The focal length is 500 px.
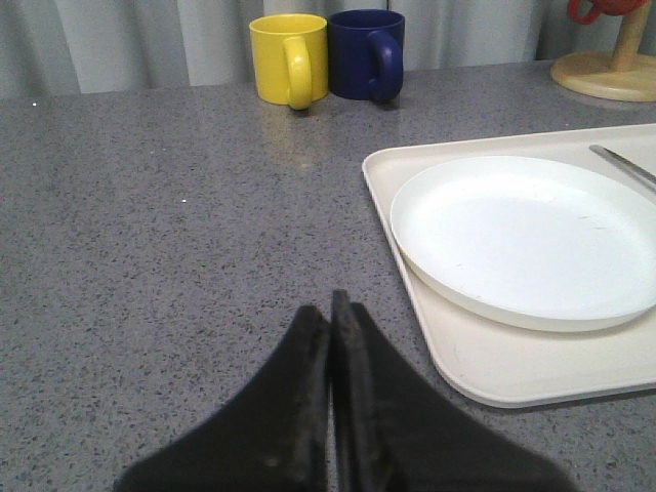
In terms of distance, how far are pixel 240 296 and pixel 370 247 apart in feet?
0.325

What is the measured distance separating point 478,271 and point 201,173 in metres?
0.261

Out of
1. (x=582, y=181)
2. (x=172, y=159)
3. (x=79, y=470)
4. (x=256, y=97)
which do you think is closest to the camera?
(x=79, y=470)

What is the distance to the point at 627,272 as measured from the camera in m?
0.324

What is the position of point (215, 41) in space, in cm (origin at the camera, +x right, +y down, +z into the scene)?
(-13.9, -22.4, 62.2)

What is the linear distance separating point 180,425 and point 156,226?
18.2 centimetres

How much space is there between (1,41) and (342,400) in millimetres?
696

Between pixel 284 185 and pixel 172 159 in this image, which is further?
pixel 172 159

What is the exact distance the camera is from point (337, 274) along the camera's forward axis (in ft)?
1.105

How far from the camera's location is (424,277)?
31.7 cm

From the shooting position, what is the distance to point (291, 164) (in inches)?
18.39

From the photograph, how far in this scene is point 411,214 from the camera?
37.9 cm

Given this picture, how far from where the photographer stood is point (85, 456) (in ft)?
0.781

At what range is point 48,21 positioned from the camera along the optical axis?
609mm

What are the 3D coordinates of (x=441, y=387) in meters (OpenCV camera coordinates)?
(0.058, 0.085, 0.262)

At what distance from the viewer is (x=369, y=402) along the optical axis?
74 mm

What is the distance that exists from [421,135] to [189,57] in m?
0.315

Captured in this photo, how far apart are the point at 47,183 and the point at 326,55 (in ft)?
1.045

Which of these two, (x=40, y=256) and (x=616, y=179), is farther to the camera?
(x=616, y=179)

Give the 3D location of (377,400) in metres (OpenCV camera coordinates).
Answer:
(0.007, 0.026, 0.073)

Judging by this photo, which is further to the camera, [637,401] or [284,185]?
[284,185]

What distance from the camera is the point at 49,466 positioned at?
0.234m

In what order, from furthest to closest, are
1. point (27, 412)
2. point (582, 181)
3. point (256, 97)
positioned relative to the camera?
point (256, 97)
point (582, 181)
point (27, 412)
